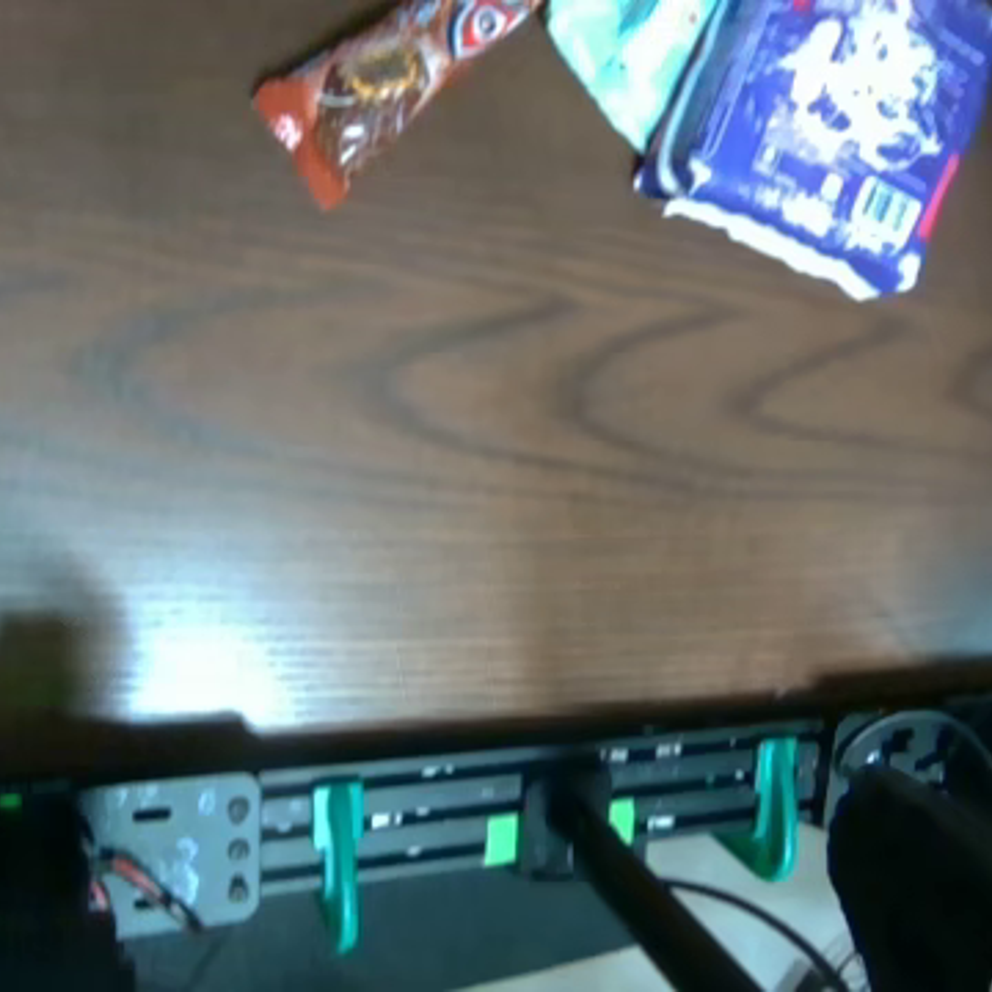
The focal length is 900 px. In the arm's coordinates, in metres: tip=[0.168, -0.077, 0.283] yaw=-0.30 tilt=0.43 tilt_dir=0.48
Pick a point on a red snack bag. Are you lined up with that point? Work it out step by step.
Red snack bag: pixel (337, 108)
Where the gripper would land: (184, 467)
Error right in the image ≈ 0.060 m
Error up in the image ≈ 0.142 m
Image right, in the arm's axes = (cos(yaw), sin(yaw)) = (cos(-0.30), sin(-0.30)) = (0.955, -0.296)
Image up, in the arm's axes = (-sin(yaw), cos(yaw)) = (0.296, 0.955)
Move = error right · image right + error up · image up = 0.060 · (0.955, -0.296) + 0.142 · (0.296, 0.955) = (0.099, 0.118) m
Goal = tip + move = (0.168, -0.077) + (0.099, 0.118) = (0.267, 0.041) m
Length of the move = √(0.099² + 0.118²) = 0.154 m
Lined up (within 0.02 m)? 0.154 ≥ 0.02, so no
